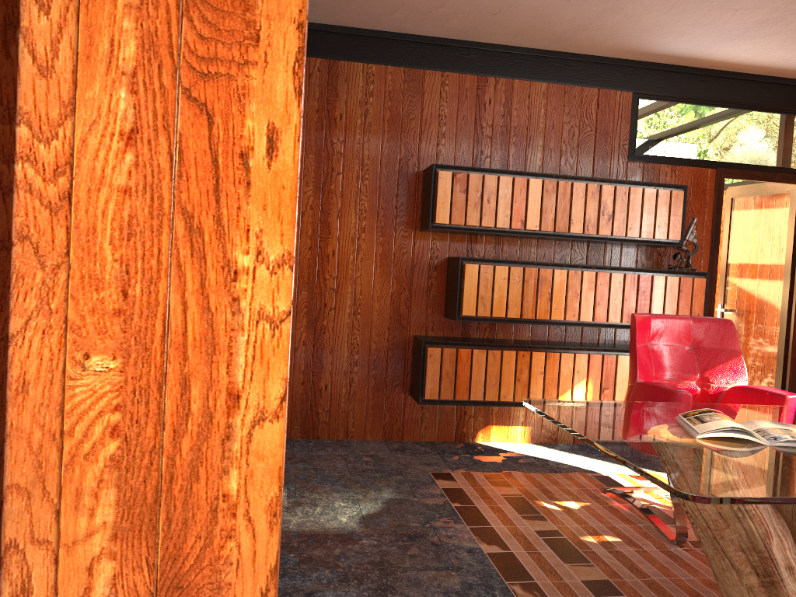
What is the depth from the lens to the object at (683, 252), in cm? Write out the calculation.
Opposite edges: (694, 217), (688, 270)
Physical size across the view ≈ 35.2 cm
Apparent size = √((694 - 688)² + (270 - 217)²) = 53 px
Focal length ≈ 690 px
Distance = focal length · physical size / apparent size = 690 · 35.2 / 53 = 458.3 cm
